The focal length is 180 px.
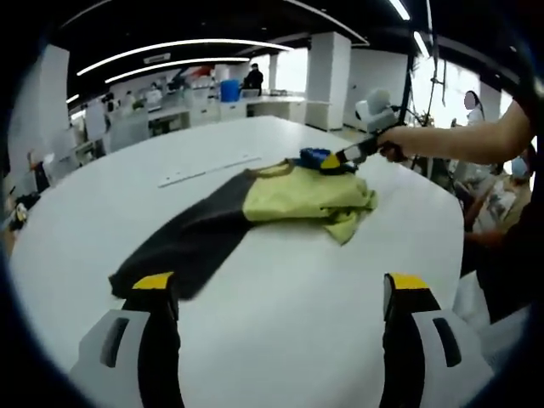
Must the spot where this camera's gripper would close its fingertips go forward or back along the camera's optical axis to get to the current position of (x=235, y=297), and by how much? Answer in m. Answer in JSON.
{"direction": "forward", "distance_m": 0.058}

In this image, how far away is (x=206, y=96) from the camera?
6.166 feet

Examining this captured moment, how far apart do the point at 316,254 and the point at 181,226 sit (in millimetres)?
210

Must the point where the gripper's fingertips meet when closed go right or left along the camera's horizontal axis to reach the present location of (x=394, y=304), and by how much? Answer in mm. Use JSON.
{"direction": "right", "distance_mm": 59}

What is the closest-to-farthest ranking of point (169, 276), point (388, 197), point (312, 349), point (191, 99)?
point (169, 276)
point (312, 349)
point (388, 197)
point (191, 99)

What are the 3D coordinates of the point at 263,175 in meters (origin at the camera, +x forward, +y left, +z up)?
(0.406, 0.034, 0.055)

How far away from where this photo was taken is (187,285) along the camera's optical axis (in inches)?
7.13

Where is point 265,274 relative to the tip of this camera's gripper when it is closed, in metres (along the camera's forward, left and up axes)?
(0.088, 0.014, -0.042)

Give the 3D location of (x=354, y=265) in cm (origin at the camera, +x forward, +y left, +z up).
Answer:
(22.2, -10.4, -9.1)

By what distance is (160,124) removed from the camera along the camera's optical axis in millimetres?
3205

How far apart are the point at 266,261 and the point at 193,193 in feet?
0.73

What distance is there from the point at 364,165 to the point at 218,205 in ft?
1.46

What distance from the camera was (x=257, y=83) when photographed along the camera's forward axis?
11.188 ft

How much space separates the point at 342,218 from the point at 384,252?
0.09m

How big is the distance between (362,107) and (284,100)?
275.7 cm

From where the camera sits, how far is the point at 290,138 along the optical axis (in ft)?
2.24

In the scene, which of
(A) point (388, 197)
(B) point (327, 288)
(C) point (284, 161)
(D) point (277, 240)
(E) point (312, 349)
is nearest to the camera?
(E) point (312, 349)

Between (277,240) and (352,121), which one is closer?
(277,240)

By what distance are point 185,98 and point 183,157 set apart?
80.36 inches

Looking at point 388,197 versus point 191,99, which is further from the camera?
point 191,99

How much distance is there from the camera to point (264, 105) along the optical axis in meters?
3.15

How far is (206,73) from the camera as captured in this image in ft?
15.76

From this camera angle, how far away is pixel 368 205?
12.80 inches

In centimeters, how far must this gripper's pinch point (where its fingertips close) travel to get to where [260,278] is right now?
9.6

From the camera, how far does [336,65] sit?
3.21 metres

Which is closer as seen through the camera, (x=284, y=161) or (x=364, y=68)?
(x=284, y=161)

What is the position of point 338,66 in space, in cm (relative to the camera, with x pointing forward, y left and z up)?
(326.3, -142.3, 315.5)
